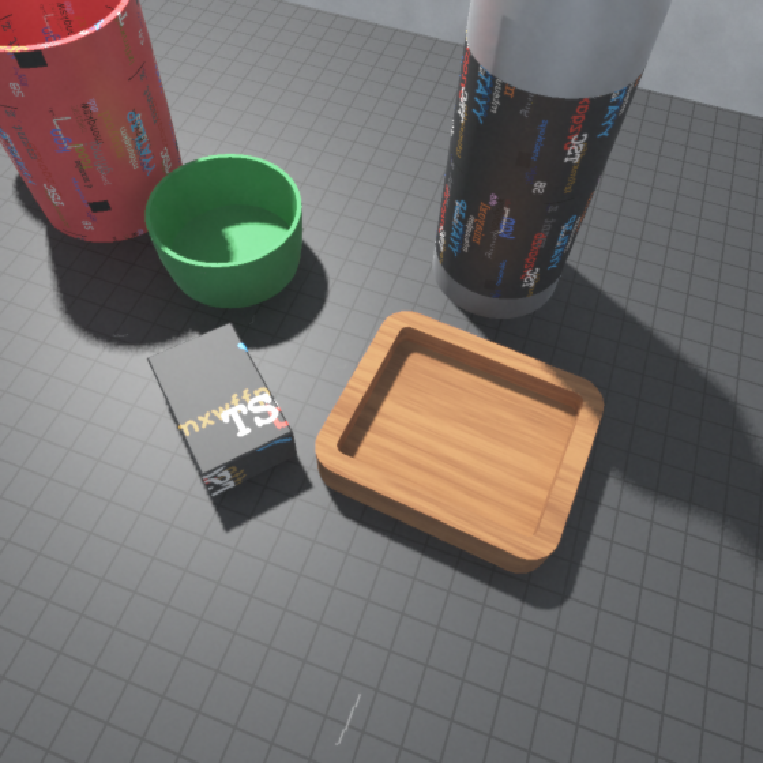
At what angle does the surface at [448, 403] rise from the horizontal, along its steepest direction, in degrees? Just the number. 0
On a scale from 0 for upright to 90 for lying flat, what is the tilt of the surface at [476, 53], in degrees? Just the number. 1
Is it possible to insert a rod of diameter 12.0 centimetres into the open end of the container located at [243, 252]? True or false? False
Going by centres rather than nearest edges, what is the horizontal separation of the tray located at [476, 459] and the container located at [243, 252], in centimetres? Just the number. 14.3
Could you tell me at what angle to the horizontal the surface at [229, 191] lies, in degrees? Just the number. 83
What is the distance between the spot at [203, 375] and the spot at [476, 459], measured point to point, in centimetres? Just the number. 11.4
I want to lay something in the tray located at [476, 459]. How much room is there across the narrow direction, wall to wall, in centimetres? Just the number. 6.5
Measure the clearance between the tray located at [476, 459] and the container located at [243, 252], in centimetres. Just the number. 5.4
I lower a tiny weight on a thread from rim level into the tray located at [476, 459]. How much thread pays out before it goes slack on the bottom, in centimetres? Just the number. 1.1
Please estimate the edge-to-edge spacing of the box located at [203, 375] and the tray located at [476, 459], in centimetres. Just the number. 0.9
